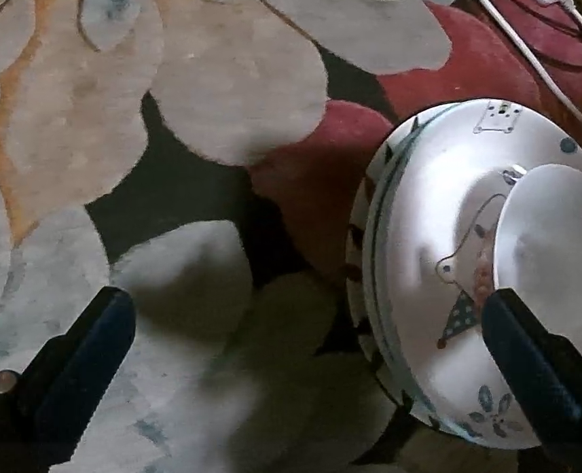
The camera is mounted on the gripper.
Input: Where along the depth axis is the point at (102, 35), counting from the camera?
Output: Around 22.5 centimeters.
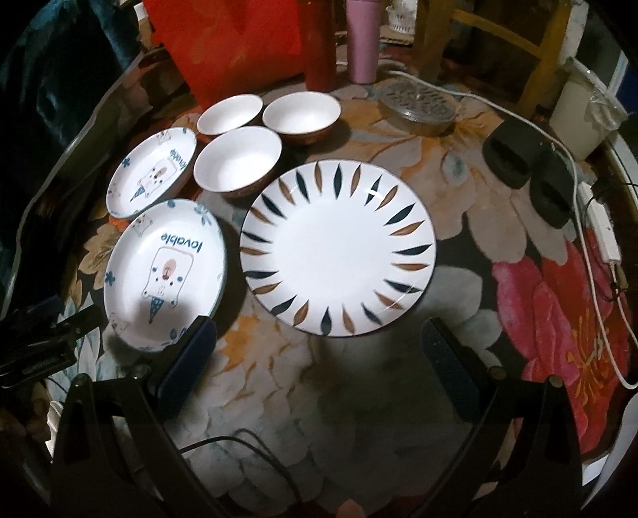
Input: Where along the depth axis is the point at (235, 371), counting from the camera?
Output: Around 22.1 centimeters.
